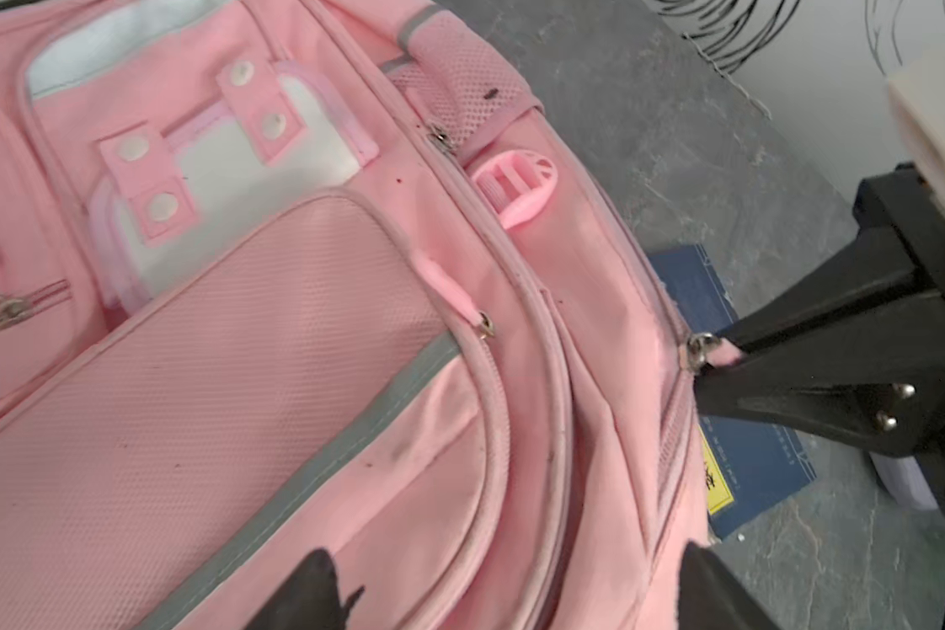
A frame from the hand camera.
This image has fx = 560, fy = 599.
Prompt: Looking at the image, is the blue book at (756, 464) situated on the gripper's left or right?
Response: I'm going with right.

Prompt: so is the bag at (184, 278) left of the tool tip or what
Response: yes

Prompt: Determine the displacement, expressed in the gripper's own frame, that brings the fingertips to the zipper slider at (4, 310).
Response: The TCP reaches the zipper slider at (4, 310) after a tool-frame translation of 0.216 m left, 0.042 m down and 0.147 m forward.

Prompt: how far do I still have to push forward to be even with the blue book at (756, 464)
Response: The blue book at (756, 464) is 0.220 m ahead.

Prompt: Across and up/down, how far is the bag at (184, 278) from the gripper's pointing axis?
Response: To center the bag at (184, 278) on the tool axis, the gripper moves 0.142 m left and 0.034 m down.

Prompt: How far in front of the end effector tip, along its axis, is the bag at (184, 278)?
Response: Approx. 0.157 m.

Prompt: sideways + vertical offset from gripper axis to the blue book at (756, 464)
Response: The alignment correction needed for the blue book at (756, 464) in gripper coordinates is 0.171 m right and 0.208 m down.

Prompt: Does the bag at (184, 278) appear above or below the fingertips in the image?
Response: The bag at (184, 278) appears above the fingertips in the image.

